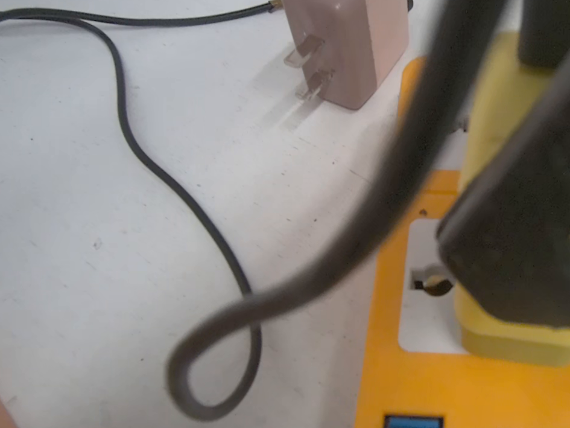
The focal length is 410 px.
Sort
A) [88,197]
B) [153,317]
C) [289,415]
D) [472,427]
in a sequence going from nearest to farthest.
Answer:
1. [472,427]
2. [289,415]
3. [153,317]
4. [88,197]

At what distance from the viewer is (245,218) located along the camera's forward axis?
16.6 cm

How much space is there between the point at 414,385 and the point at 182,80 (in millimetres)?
175

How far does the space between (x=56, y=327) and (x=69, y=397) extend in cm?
2.5

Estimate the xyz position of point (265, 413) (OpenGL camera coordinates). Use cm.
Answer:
(-0.4, -5.6, -12.6)

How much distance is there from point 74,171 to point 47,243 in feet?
0.105

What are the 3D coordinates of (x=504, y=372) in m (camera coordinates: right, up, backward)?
(0.051, -0.035, -0.084)

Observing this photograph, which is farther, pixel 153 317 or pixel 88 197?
pixel 88 197

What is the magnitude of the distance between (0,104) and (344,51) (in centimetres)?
16.5

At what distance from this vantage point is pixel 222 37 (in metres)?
0.229

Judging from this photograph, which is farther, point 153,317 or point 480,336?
point 153,317

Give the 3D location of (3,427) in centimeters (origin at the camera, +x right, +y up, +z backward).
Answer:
(-7.6, -5.8, -14.4)

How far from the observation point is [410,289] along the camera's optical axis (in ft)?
0.340

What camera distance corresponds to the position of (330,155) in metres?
0.172

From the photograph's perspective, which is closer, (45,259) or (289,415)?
(289,415)

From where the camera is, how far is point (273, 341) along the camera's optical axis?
0.136m

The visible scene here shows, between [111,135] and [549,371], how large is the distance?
194 mm

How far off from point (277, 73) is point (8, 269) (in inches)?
4.95

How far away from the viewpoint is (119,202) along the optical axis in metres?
0.186

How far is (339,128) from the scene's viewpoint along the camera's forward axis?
17.8 centimetres

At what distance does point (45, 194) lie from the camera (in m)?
0.199

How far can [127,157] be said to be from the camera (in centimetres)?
19.9

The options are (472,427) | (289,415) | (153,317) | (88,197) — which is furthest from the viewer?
(88,197)
